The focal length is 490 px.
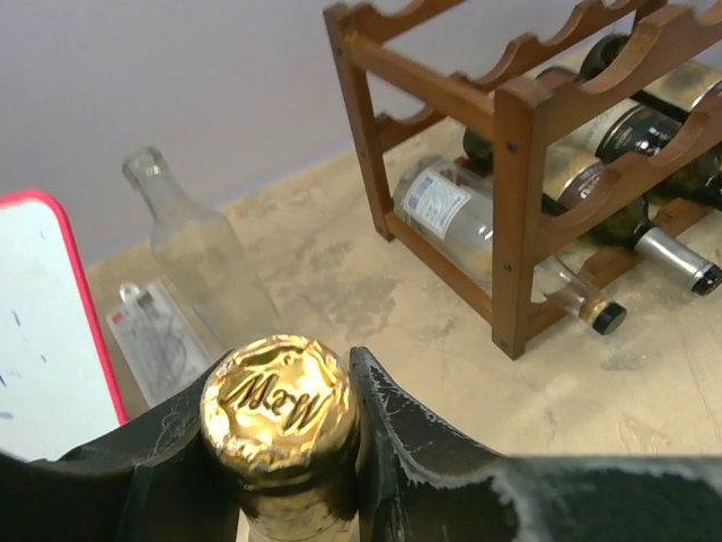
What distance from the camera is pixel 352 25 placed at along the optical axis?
0.40m

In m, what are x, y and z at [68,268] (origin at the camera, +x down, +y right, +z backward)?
(-0.002, -0.208, -0.328)

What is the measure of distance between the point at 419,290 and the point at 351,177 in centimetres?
22.7

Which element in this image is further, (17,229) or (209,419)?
(17,229)

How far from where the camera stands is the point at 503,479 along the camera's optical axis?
33 millimetres

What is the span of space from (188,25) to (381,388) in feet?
1.87

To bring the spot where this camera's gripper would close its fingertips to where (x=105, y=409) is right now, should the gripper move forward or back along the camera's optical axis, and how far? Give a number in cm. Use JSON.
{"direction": "forward", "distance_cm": 19.6}

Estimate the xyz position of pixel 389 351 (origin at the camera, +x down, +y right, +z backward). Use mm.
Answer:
(81, 28, -490)

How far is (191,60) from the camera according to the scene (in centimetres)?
56.5

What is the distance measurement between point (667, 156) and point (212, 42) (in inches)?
19.01

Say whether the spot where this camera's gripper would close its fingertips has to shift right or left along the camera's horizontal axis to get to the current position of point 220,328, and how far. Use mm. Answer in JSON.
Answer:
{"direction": "left", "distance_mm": 111}

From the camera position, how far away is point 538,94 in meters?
0.27

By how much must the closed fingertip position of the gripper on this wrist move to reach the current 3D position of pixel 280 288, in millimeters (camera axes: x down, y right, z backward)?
(-5, -79, -427)

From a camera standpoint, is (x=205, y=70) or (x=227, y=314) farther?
(x=205, y=70)

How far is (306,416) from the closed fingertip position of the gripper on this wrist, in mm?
61

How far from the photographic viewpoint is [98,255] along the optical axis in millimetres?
683

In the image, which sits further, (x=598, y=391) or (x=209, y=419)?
(x=598, y=391)

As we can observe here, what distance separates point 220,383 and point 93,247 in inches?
26.97

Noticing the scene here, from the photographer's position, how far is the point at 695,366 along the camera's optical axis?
0.42 m

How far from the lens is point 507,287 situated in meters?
0.39

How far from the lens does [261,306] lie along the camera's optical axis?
1.464 feet

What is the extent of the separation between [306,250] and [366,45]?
277mm

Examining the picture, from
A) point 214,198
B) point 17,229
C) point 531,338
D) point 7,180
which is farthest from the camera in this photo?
point 214,198

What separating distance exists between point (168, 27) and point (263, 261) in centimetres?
29.0

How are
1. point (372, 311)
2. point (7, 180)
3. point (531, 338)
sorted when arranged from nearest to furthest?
point (531, 338)
point (372, 311)
point (7, 180)

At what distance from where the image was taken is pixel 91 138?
576 mm

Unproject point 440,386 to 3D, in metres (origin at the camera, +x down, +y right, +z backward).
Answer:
(0.108, 0.073, -0.456)
